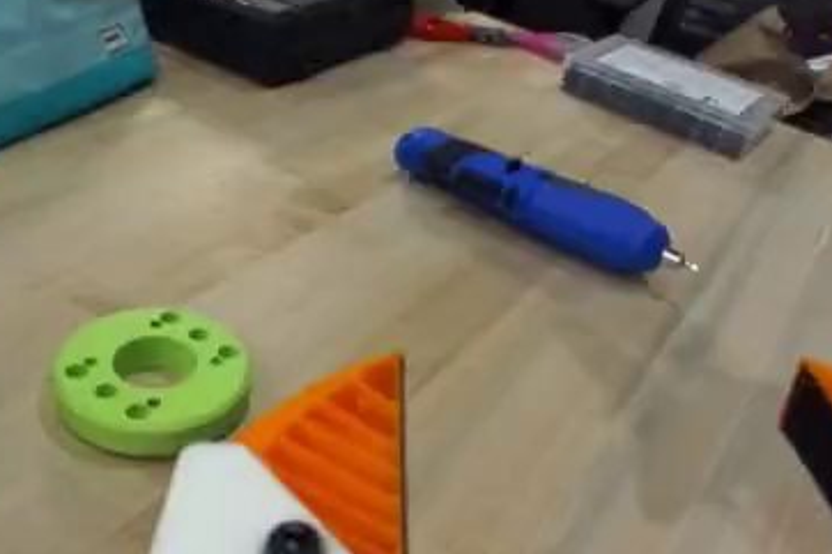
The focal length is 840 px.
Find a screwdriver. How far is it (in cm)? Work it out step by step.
Pixel: (538, 198)
Opposite edges: (525, 232), (551, 173)
Apparent size = √((551 - 525)² + (232 - 173)²) = 64 px
Real size ≈ 4.3 cm
Depth = focal length · real size / apparent size = 840 · 4.3 / 64 = 56.4 cm
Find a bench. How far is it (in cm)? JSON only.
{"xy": [594, 437], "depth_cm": 43.4}
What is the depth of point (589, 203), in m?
0.549
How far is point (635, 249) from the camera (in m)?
0.536
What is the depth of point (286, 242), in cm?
52.9
